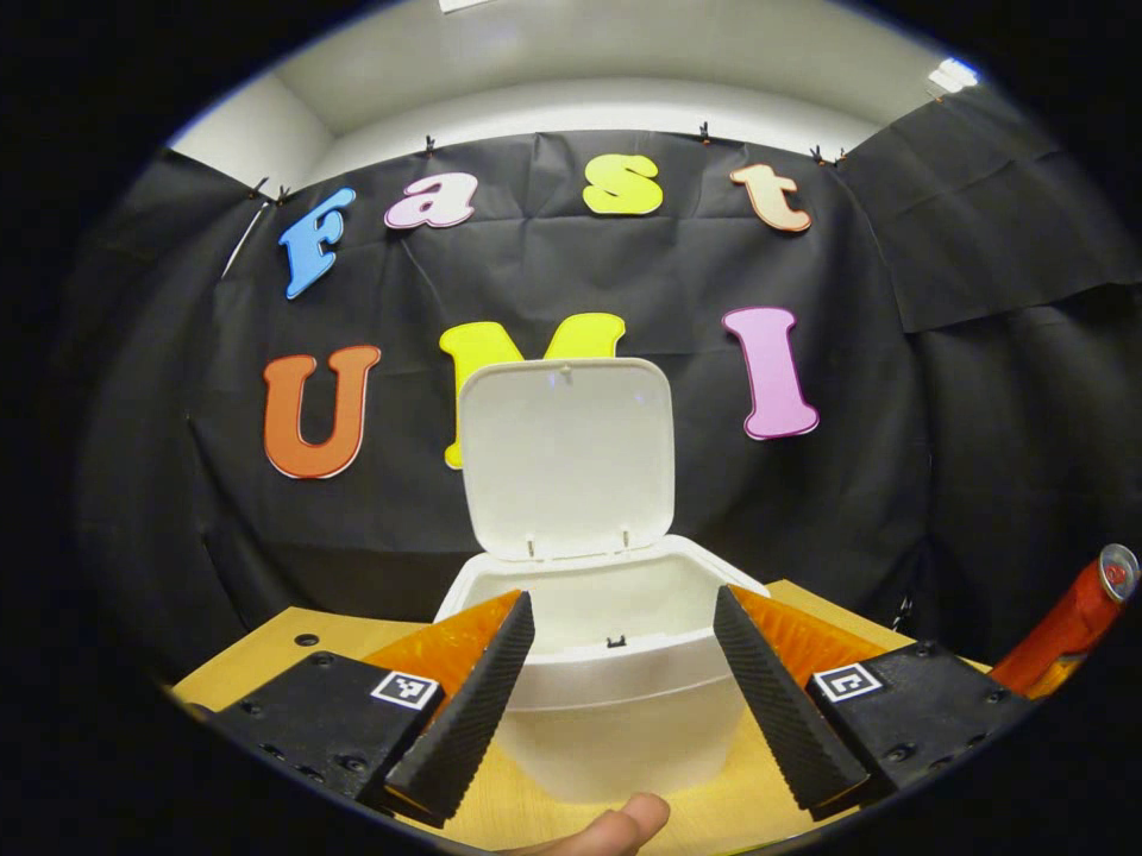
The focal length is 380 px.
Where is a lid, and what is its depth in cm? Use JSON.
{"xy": [564, 417], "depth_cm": 31.0}
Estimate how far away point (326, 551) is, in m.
0.502
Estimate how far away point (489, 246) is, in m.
0.645
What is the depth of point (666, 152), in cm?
72.6
